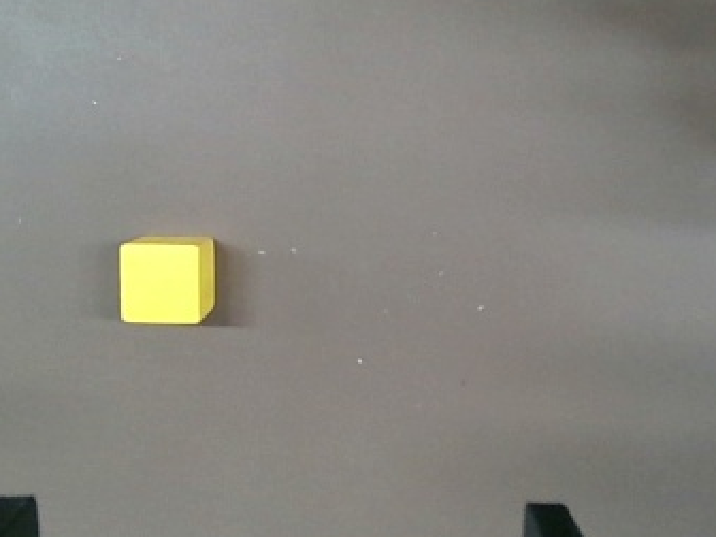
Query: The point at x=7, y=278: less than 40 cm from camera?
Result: No.
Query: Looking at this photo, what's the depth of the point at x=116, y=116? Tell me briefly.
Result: Looks like 54.5 cm.
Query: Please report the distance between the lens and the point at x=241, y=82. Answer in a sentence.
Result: It's roughly 54.0 cm from the lens.
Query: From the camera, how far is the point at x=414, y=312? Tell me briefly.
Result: Close to 56.0 cm.
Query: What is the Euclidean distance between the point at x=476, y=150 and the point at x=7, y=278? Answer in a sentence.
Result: That's roughly 33.1 cm.
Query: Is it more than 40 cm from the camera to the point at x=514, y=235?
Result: Yes.
